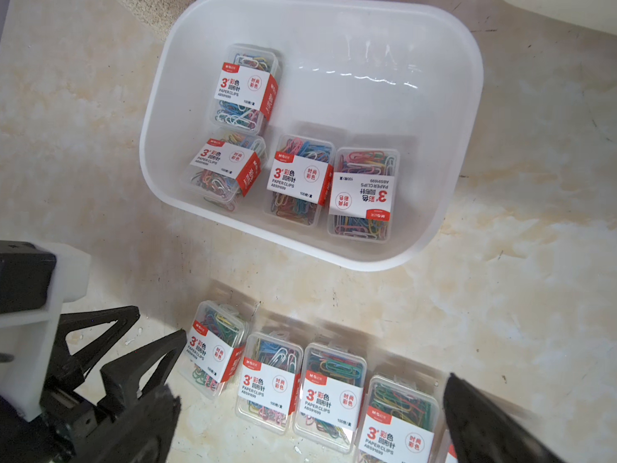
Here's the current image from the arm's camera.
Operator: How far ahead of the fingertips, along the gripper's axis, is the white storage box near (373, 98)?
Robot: Roughly 21.4 cm ahead of the tips.
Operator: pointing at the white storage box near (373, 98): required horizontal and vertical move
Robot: Shift 5.3 cm right and 8.4 cm up.
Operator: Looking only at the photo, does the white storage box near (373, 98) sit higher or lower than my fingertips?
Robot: The white storage box near (373, 98) is higher in the photo.
